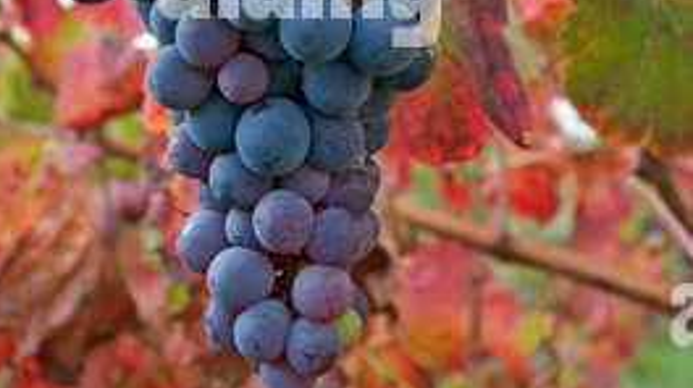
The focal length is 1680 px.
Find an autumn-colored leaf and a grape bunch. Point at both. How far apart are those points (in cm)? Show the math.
Autumn-colored leaf: at (59, 279), depth: about 53.4 cm
Grape bunch: at (255, 11), depth: about 31.0 cm
Difference across the image: about 10.9 cm
Depth difference = 53.4 - 31.0 = 22.4 cm
Distance = sqrt(difference across the image^2 + depth difference^2) = sqrt(10.9^2 + 22.4^2) = 24.9 cm
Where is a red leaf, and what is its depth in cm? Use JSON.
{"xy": [486, 51], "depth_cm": 39.3}
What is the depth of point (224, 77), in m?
0.315
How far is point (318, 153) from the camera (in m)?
0.317
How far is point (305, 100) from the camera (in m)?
0.322
